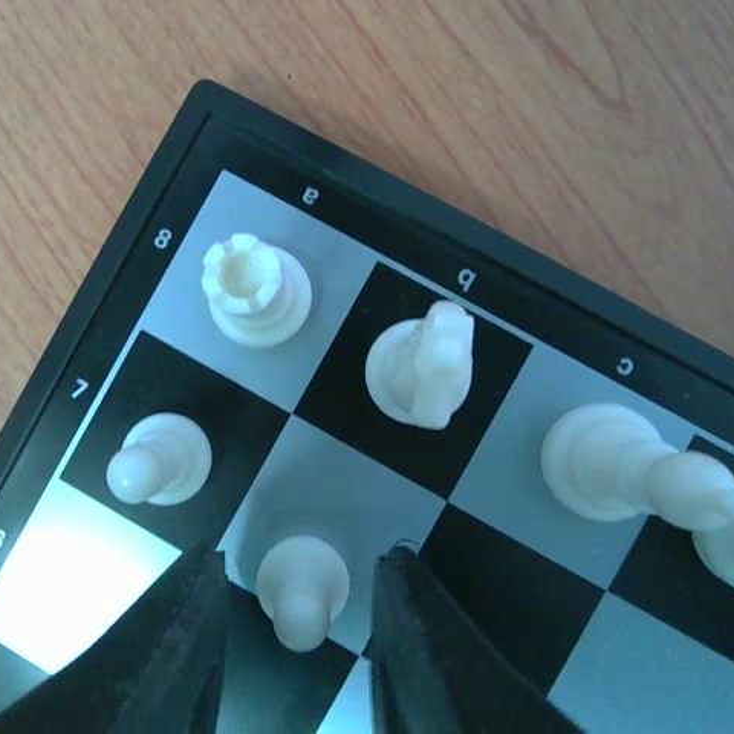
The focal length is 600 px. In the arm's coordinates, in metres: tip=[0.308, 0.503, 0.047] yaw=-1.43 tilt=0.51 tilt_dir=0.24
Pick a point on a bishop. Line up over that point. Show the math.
Bishop: at (636, 465)
Going straight down, the gripper lands at: (305, 578)
Offset right in the picture ≈ 0.046 m
Offset up in the picture ≈ 0.020 m
Picture right, in the arm's axes = (cos(yaw), sin(yaw)) = (cos(-1.43), sin(-1.43)) = (0.140, -0.990)
Picture up, in the arm's axes = (-sin(yaw), cos(yaw)) = (0.990, 0.140)
Move = offset right × picture right + offset up × picture up = 0.046 × (0.140, -0.990) + 0.020 × (0.990, 0.140) = (0.026, -0.043) m
New position = tip + move = (0.308, 0.503) + (0.026, -0.043) = (0.334, 0.460) m
Distance to move = √(0.026² + (-0.043)²) = 0.050 m
Lined up already (within 0.02 m)? 0.050 ≥ 0.02, so no
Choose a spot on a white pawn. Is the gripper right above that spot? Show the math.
White pawn: at (305, 587)
Going straight down, the gripper lands at: (305, 578)
Offset right in the picture ≈ 0.000 m
Offset up in the picture ≈ 0.000 m
Picture right, in the arm's axes = (cos(yaw), sin(yaw)) = (cos(-1.43), sin(-1.43)) = (0.140, -0.990)
Picture up, in the arm's axes = (-sin(yaw), cos(yaw)) = (0.990, 0.140)
Move = offset right × picture right + offset up × picture up = 0.000 × (0.140, -0.990) + 0.000 × (0.990, 0.140) = (0.000, 0.000) m
New position = tip + move = (0.308, 0.503) + (0.000, 0.000) = (0.308, 0.503) m
Distance to move = √(0.000² + 0.000²) = 0.000 m
Lined up (within 0.02 m)? 0.000 < 0.02, so yes
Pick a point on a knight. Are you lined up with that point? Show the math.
Knight: at (425, 361)
Going straight down, the gripper lands at: (305, 578)
Offset right in the picture ≈ 0.017 m
Offset up in the picture ≈ 0.033 m
Picture right, in the arm's axes = (cos(yaw), sin(yaw)) = (cos(-1.43), sin(-1.43)) = (0.140, -0.990)
Picture up, in the arm's axes = (-sin(yaw), cos(yaw)) = (0.990, 0.140)
Move = offset right × picture right + offset up × picture up = 0.017 × (0.140, -0.990) + 0.033 × (0.990, 0.140) = (0.035, -0.012) m
New position = tip + move = (0.308, 0.503) + (0.035, -0.012) = (0.343, 0.491) m
Distance to move = √(0.035² + (-0.012)²) = 0.037 m
Lined up (within 0.02 m)? 0.037 ≥ 0.02, so no
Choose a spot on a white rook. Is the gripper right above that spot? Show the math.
White rook: at (254, 288)
Going straight down, the gripper lands at: (305, 578)
Offset right in the picture ≈ -0.007 m
Offset up in the picture ≈ 0.043 m
Picture right, in the arm's axes = (cos(yaw), sin(yaw)) = (cos(-1.43), sin(-1.43)) = (0.140, -0.990)
Picture up, in the arm's axes = (-sin(yaw), cos(yaw)) = (0.990, 0.140)
Move = offset right × picture right + offset up × picture up = -0.007 × (0.140, -0.990) + 0.043 × (0.990, 0.140) = (0.042, 0.013) m
New position = tip + move = (0.308, 0.503) + (0.042, 0.013) = (0.350, 0.516) m
Distance to move = √(0.042² + 0.013²) = 0.044 m
Lined up (within 0.02 m)? 0.044 ≥ 0.02, so no
